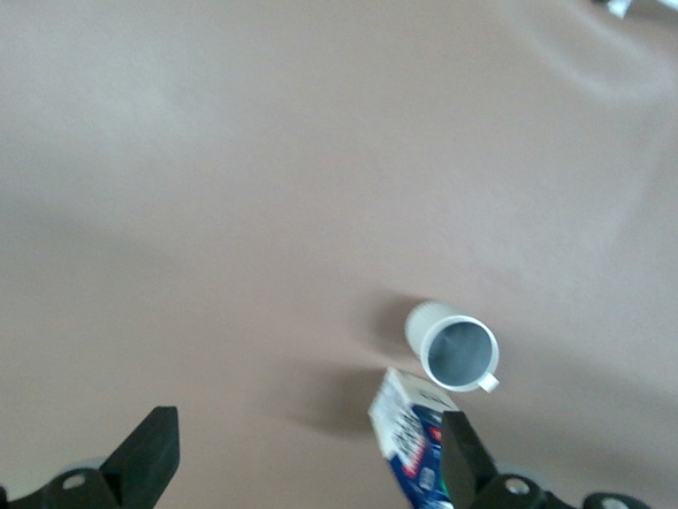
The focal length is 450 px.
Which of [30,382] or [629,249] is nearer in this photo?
[30,382]

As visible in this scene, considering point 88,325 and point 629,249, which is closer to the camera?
point 88,325

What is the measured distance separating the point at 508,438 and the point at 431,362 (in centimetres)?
17.3

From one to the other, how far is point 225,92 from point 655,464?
2.531 ft

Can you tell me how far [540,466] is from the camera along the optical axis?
0.61 m

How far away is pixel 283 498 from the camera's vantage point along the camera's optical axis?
23.29 inches

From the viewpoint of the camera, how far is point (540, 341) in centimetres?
59.1

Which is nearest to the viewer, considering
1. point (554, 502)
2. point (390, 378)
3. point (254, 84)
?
point (554, 502)

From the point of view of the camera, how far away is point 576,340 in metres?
0.59

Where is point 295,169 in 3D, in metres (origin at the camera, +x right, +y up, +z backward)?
(-0.053, 0.102, -0.543)

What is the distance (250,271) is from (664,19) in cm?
59.9

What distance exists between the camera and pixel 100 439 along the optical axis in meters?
0.56

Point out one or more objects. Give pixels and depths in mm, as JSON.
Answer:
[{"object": "milk", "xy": [411, 446], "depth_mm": 444}]

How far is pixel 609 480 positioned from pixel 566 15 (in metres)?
0.63

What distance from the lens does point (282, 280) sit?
0.56 meters

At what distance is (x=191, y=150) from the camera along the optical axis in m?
0.53

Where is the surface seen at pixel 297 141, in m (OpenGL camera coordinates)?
(-0.050, 0.136, -0.540)

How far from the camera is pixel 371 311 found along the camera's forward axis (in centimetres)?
57.0
